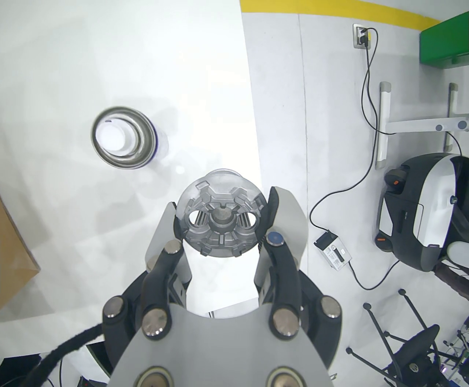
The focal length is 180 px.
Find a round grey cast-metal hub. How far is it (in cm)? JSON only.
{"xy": [222, 199], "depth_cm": 10.3}
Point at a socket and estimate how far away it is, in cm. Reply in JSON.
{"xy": [357, 27], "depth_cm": 78.8}
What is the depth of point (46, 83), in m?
0.17
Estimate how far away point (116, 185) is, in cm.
22.0
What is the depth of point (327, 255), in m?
1.01
